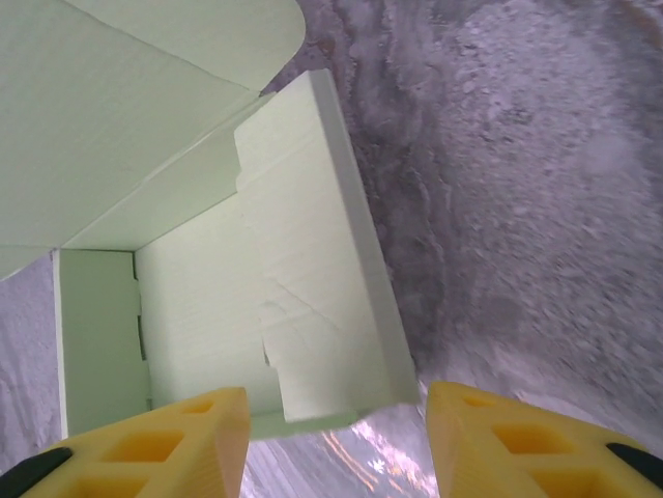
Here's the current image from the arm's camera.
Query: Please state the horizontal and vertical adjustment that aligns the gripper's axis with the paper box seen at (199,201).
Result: left: 62 millimeters, then up: 12 millimeters
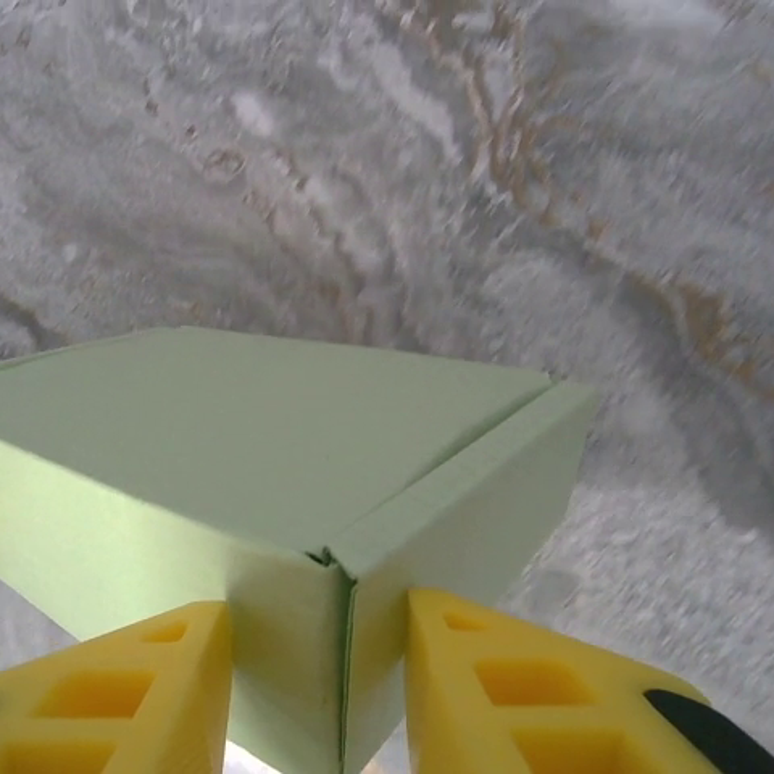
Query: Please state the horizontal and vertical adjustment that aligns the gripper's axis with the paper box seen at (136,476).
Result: left: 30 millimeters, then up: 11 millimeters
